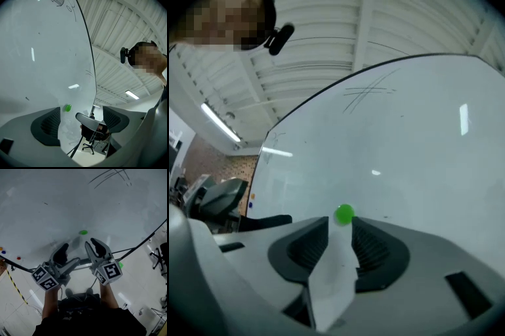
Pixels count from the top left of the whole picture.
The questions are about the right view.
1. Check whether the distance from the camera to the magnet at pixel x=344, y=214 is below 2.7 inches.
no
2. How far would I have to move to get from the spot at pixel x=267, y=111 to the magnet at pixel x=344, y=214 in a straight line (inches)? Digits only.
91.4
3. How much distance lies between the spot at pixel x=352, y=84 and the spot at pixel x=263, y=106, point to point (inches)? Digits only.
80.1
4. Which is at a greater distance from the camera, the spot at pixel x=352, y=84 or the spot at pixel x=267, y=111?
spot at pixel x=267, y=111
5. how about the spot at pixel x=263, y=106, is it farther than 100 inches from the camera
no
